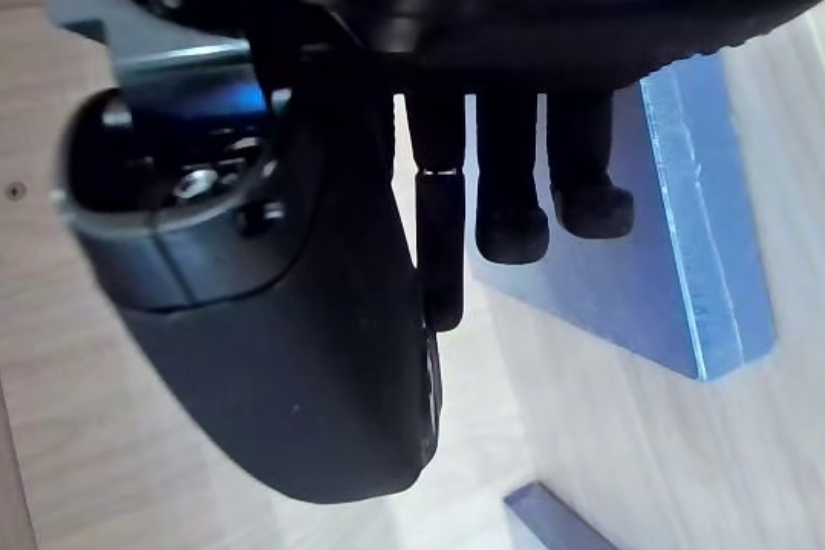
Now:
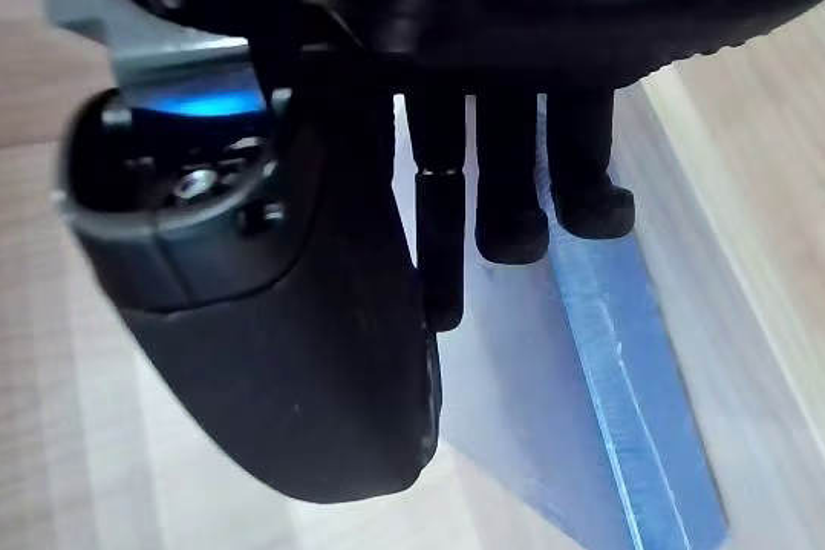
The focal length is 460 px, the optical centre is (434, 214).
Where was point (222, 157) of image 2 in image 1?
on the gripper
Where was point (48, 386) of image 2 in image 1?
hidden
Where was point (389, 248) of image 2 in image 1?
on the gripper
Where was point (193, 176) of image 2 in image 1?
on the gripper
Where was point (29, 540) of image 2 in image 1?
[113, 366]
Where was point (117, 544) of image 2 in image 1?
hidden
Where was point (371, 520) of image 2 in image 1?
hidden
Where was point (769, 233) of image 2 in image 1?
out of view
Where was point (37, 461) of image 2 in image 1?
hidden
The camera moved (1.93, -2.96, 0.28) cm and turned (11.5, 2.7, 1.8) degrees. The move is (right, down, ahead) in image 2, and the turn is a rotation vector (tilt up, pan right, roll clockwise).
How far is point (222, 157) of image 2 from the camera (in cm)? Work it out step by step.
Same point in image 1: it moves with the camera, so can't triangulate
Depth: about 5.1 cm
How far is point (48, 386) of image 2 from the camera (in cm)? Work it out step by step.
Same point in image 1: hidden, so can't triangulate
Depth: about 31.2 cm
